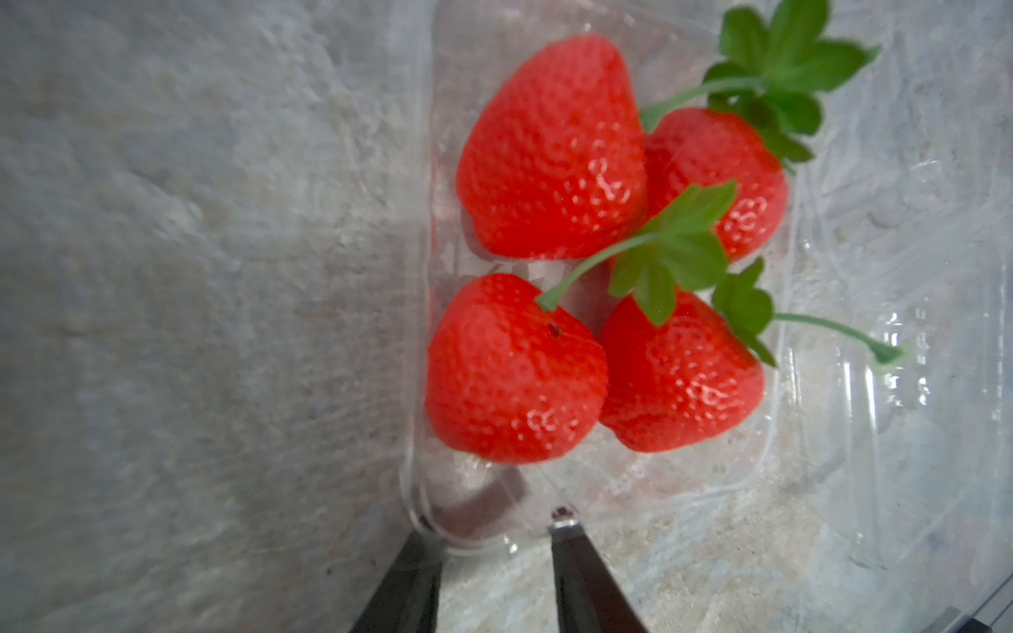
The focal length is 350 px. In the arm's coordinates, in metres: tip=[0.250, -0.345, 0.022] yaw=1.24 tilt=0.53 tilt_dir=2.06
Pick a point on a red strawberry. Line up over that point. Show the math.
Red strawberry: pixel (550, 172)
Where the gripper would land: (487, 504)
Gap right in the image: about 0.003 m
Gap up in the image: about 0.080 m
Image right, in the arm's axes = (cos(yaw), sin(yaw)) = (cos(1.24), sin(1.24)) = (0.325, 0.946)
Image up, in the arm's axes = (-sin(yaw), cos(yaw)) = (-0.946, 0.325)
Move = gap right * image right + gap up * image up = 0.003 * (0.325, 0.946) + 0.080 * (-0.946, 0.325) = (-0.075, 0.029) m
New position = tip + move = (0.250, -0.345) + (-0.075, 0.029) = (0.175, -0.316) m
Distance to move = sqrt((-0.075)^2 + 0.029^2) = 0.080 m
Lined up before moving (within 0.02 m)? 0.080 >= 0.02, so no
